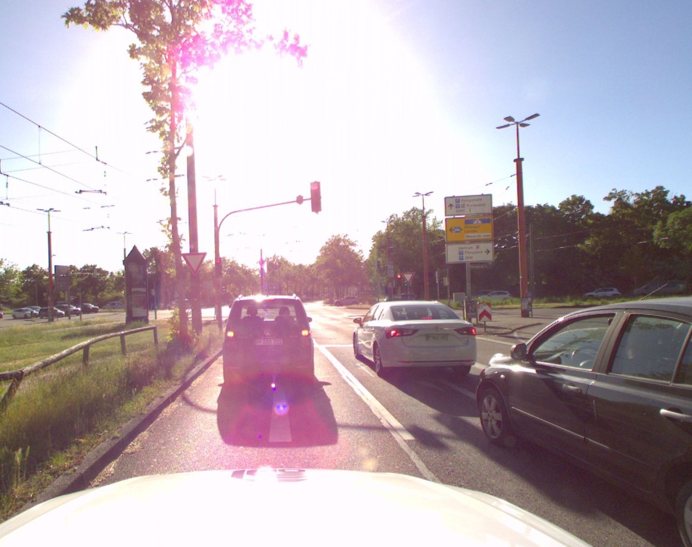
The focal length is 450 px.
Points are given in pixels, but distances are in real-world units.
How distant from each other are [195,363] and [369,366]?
3915mm

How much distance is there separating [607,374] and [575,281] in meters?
71.8

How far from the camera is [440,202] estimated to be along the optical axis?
23.7 m

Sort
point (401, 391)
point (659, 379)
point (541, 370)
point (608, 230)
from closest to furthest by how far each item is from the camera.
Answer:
point (659, 379) → point (541, 370) → point (401, 391) → point (608, 230)

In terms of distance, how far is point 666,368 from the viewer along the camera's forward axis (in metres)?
3.65

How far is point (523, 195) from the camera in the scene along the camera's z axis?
32.0m

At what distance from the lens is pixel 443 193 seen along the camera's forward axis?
23.7 meters

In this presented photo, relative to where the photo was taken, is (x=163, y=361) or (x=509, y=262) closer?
(x=163, y=361)

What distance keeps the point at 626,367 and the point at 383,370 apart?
18.2 ft

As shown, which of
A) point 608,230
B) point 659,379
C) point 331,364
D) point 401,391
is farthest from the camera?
point 608,230

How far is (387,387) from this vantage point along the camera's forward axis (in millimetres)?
7897

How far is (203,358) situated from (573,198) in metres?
75.5

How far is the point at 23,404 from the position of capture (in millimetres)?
4382

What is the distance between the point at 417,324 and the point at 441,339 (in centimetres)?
51

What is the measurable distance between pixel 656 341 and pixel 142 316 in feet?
96.0

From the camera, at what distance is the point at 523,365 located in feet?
15.0

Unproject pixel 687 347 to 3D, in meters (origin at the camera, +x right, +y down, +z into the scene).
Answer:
(2.15, 0.48, 3.40)

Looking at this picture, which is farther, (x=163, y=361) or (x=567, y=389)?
(x=163, y=361)

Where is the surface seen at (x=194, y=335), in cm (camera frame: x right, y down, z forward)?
(-432, 174, 1217)

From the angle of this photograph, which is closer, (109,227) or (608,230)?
(109,227)

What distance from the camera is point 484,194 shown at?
2378 centimetres

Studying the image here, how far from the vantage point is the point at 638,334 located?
3729mm

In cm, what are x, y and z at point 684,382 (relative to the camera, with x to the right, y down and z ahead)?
(198, 66, 314)
